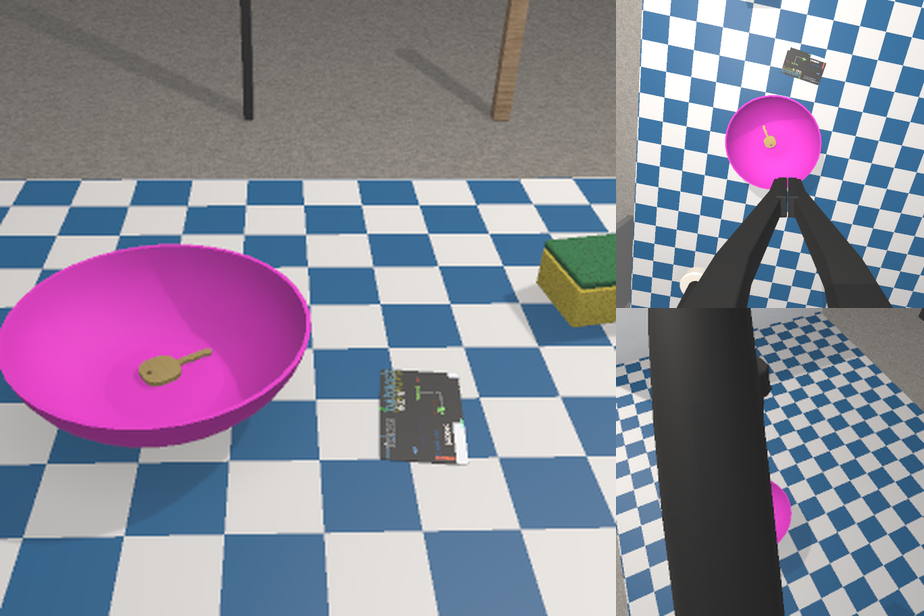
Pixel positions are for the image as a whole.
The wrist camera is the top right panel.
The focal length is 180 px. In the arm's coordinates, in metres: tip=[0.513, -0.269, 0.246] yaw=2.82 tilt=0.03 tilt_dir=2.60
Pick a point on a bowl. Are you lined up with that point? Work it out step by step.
Bowl: at (787, 134)
Going straight down, the gripper lands at: (783, 136)
Offset right in the image ~ 0.007 m
Offset up in the image ~ 0.007 m
Image right, in the arm's axes = (cos(yaw), sin(yaw)) = (cos(2.82), sin(2.82)) = (-0.949, 0.316)
Image up, in the arm's axes = (-sin(yaw), cos(yaw)) = (-0.316, -0.949)
Move = offset right * image right + offset up * image up = 0.007 * (-0.949, 0.316) + 0.007 * (-0.316, -0.949) = (-0.009, -0.004) m
New position = tip + move = (0.513, -0.269) + (-0.009, -0.004) = (0.504, -0.273) m
Length of the move = sqrt((-0.009)**2 + (-0.004)**2) = 0.010 m
Lined up (within 0.02 m)? 0.010 < 0.02, so yes
